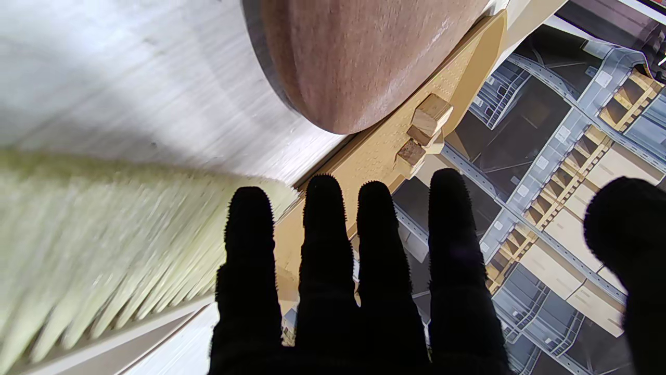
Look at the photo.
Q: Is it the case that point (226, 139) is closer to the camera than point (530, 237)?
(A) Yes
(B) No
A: A
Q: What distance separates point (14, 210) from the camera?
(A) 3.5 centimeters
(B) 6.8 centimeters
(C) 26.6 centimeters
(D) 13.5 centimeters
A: B
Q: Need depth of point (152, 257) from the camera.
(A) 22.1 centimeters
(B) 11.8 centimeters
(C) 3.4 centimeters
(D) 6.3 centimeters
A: B
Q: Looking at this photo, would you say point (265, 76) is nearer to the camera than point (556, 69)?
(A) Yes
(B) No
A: A
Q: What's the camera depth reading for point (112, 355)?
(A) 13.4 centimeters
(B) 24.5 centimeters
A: A
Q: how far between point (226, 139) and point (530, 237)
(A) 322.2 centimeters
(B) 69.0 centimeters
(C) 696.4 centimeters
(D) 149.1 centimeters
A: B
